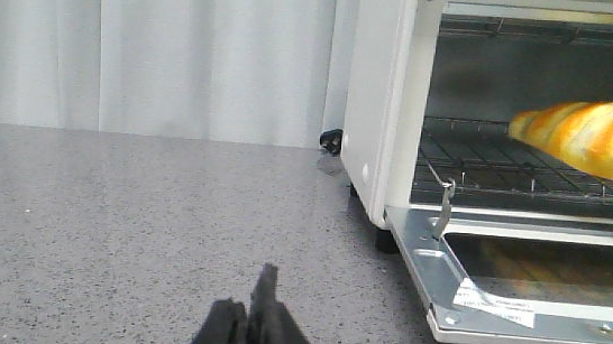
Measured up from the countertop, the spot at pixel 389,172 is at 6.9 cm.
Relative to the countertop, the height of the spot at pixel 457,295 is 3.8 cm.
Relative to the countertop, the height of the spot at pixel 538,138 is 9.3 cm.
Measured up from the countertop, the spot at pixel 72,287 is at 0.0 cm.
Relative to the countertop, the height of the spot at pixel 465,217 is 4.1 cm.
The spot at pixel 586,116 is 11.6 cm above the countertop.
